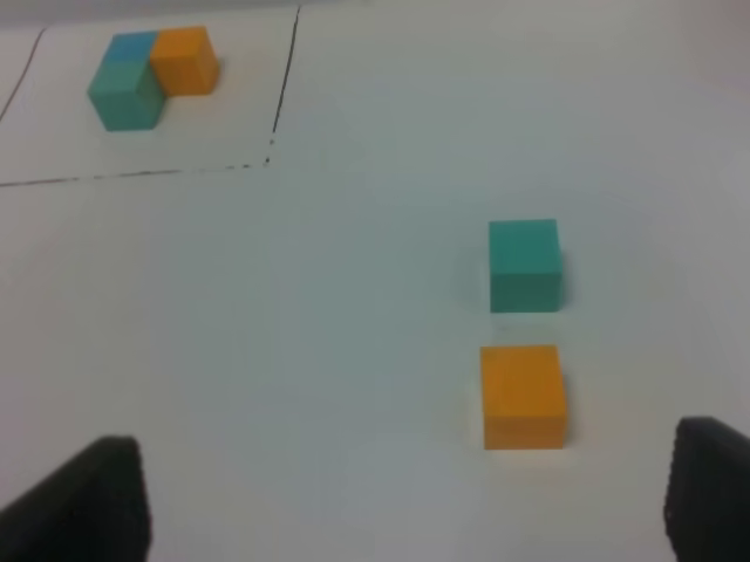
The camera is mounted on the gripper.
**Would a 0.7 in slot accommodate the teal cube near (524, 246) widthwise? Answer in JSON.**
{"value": false}

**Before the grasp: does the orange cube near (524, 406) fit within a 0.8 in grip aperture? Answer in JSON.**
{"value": false}

